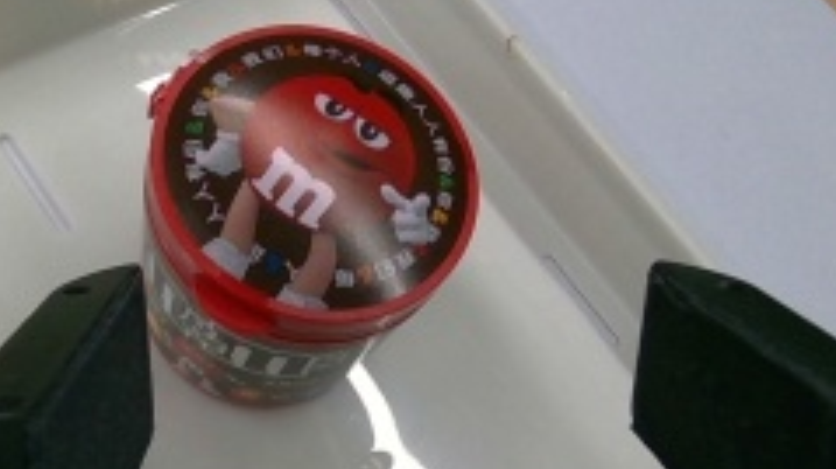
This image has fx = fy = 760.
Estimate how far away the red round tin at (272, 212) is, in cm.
14.5
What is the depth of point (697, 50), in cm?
30.0
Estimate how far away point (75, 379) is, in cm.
7.4
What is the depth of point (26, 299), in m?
0.20
